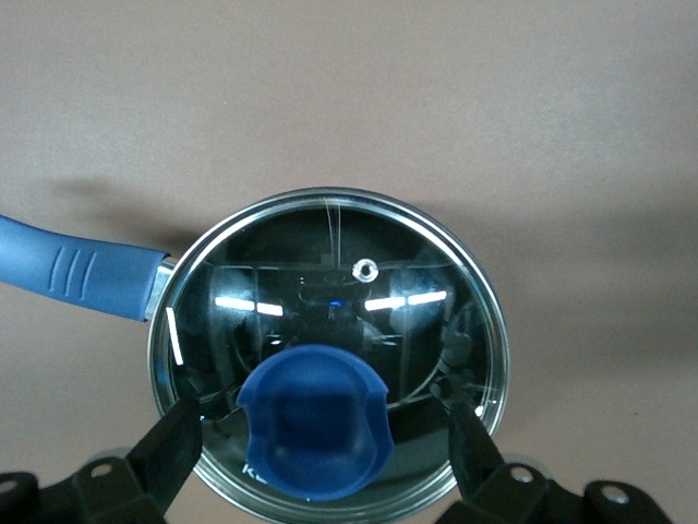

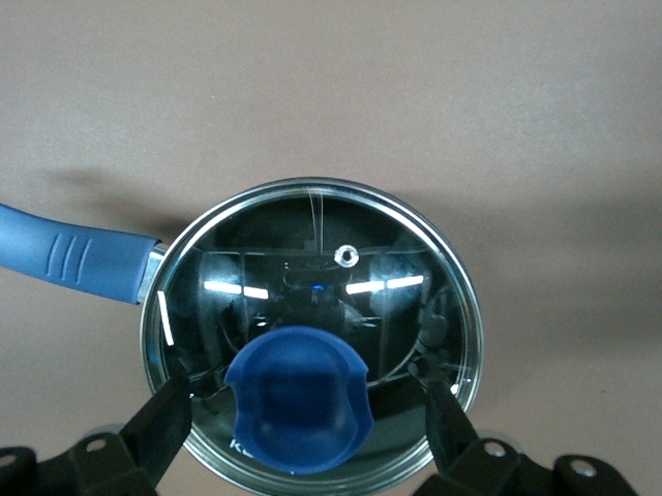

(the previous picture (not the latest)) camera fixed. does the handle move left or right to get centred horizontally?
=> right
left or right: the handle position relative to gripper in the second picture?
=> left
